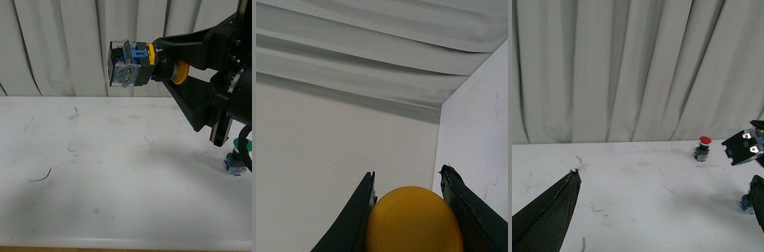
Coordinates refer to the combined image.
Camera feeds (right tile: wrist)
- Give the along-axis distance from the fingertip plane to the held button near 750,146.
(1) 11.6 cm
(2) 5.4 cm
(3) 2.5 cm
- 1
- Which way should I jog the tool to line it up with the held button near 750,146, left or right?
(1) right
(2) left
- 1
